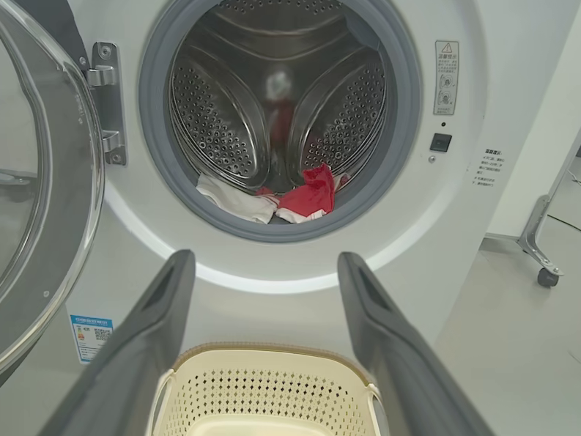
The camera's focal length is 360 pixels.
In terms of depth, which comes first from the camera: pixel column 267, row 326 or pixel column 475, row 279?

pixel column 267, row 326

How far away does pixel column 449, row 264 sit from the point where this was shot?

about 510 mm

If I'm looking through this camera, how far away is pixel column 371, row 191?

about 474 mm

Pixel column 245, row 243 closer than 1000 mm to the lens? Answer yes or no.

yes

Give me the range from the camera to pixel column 236, row 254.

about 515 mm

Give the 3D distance separating pixel column 245, row 253 and pixel column 371, row 191.

about 194 mm

